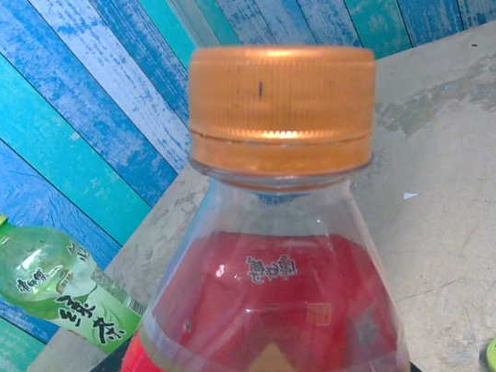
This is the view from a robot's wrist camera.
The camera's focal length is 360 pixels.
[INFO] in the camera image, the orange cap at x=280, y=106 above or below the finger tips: above
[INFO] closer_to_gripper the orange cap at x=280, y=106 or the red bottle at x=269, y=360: red bottle
